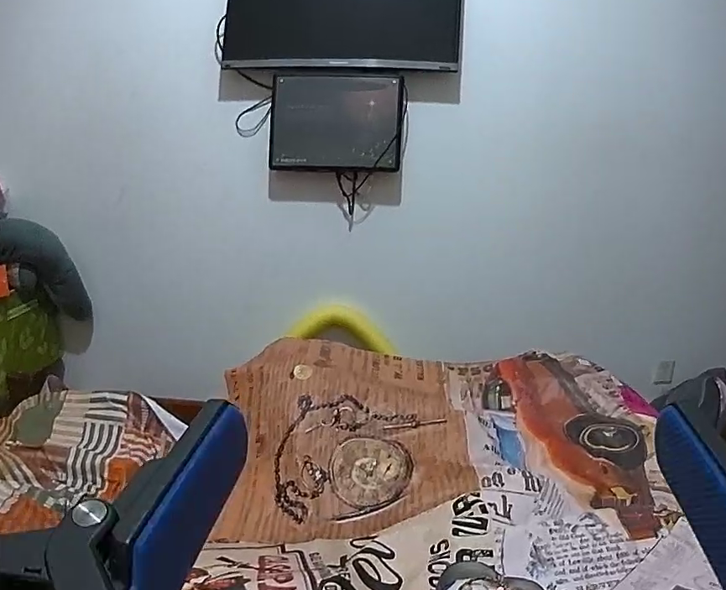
Question: Give me the depth of pixel (151, 142).
(A) 5.1 ft (B) 3.1 ft (C) 1.9 ft (D) 8.4 ft
Answer: (A)

Question: Looking at this photo, what's the depth of pixel (220, 450)?
(A) 0.7 ft (B) 0.4 ft
Answer: (B)

Question: Please determine whether pixel (86, 65) is closer to the camera than pixel (438, 478).
(A) Yes (B) No
Answer: (B)

Question: I'd like to know which is nearer the camera: pixel (373, 45) or pixel (342, 272).
(A) pixel (373, 45) (B) pixel (342, 272)
Answer: (A)

Question: Pixel (151, 142) to pixel (86, 65), how far?
(A) 2.9 ft (B) 1.3 ft
Answer: (B)

Question: Can you tell if pixel (690, 91) is more than 12 ft away from the camera?
(A) No (B) Yes
Answer: (A)

